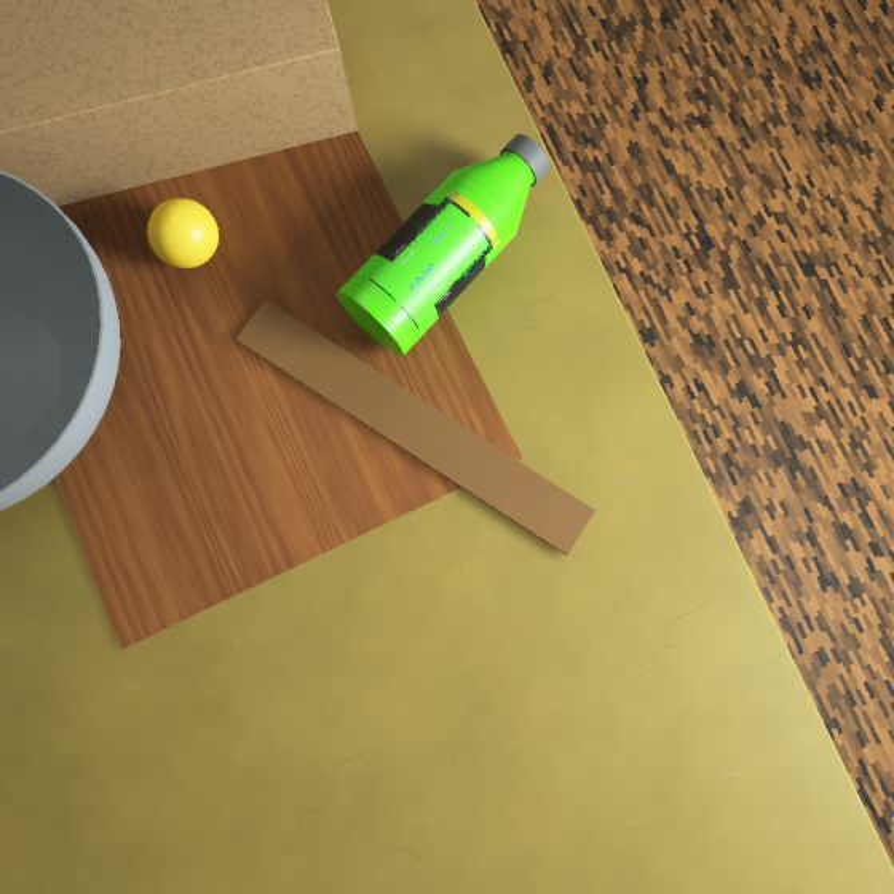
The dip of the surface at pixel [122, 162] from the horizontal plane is 90°.
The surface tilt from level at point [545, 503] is 0°.
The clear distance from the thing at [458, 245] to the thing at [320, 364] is 15 millimetres.
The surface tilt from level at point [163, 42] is 0°.
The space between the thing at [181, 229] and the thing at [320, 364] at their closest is 43 millimetres.
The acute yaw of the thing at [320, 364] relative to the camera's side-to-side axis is 33°.
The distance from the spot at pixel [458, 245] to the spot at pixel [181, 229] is 169 millimetres.
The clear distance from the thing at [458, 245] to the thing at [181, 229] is 88 millimetres.
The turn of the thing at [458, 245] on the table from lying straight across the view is 48°.
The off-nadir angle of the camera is 11°.
